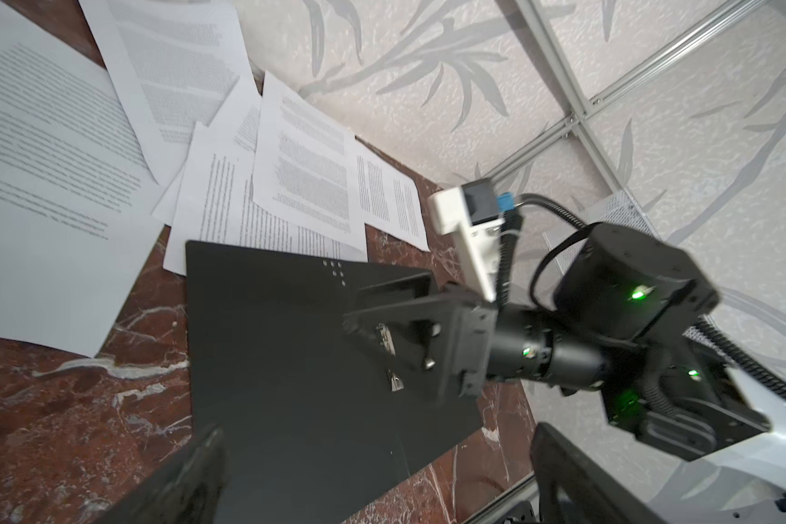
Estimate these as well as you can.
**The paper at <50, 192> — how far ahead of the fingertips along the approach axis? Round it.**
22 centimetres

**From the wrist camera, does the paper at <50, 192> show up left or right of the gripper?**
Left

